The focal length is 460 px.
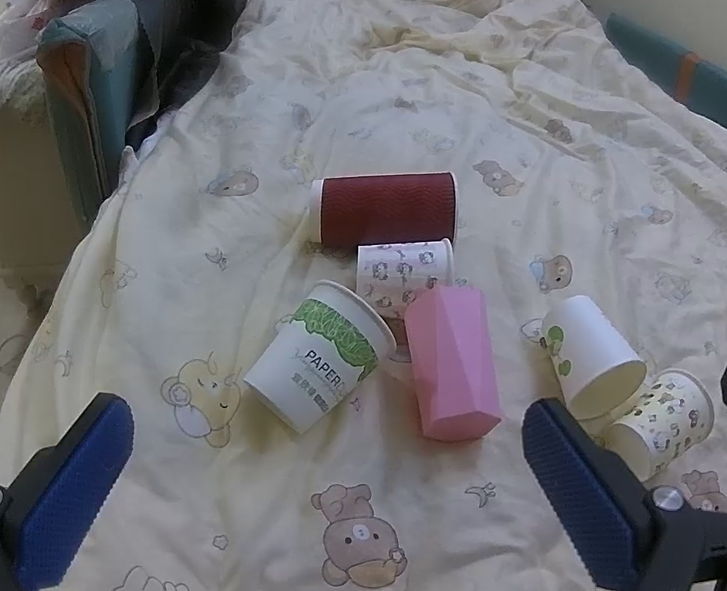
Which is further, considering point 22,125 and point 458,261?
point 22,125

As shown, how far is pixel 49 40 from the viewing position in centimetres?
33.4

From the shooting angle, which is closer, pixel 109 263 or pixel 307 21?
pixel 109 263

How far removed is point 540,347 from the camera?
0.37 m

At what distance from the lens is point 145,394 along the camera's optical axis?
0.27m

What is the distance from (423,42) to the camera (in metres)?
1.03

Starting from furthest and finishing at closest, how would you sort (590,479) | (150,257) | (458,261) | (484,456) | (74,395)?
(458,261)
(150,257)
(484,456)
(74,395)
(590,479)

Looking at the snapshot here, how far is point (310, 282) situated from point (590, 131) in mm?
628

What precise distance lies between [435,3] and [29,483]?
4.941 ft

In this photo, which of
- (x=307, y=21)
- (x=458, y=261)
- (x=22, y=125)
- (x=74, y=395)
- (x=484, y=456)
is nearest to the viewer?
(x=74, y=395)

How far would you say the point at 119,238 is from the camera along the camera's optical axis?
329mm

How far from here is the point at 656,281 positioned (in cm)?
45.0

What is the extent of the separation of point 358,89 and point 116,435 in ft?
2.26

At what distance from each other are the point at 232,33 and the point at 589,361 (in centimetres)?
104.0

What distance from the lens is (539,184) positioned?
1.840 feet

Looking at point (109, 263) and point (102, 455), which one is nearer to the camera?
point (102, 455)

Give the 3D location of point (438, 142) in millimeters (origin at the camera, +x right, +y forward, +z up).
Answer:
(107, 612, 212)

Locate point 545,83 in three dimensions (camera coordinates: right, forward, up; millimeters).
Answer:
(421, 900, 468)

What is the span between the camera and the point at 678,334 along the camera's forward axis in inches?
15.71

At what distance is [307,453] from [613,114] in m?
0.86

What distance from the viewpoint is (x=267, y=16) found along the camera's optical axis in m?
0.91

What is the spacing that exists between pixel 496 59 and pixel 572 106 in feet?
1.02

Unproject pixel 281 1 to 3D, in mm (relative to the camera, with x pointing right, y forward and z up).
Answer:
(-188, 943, 716)
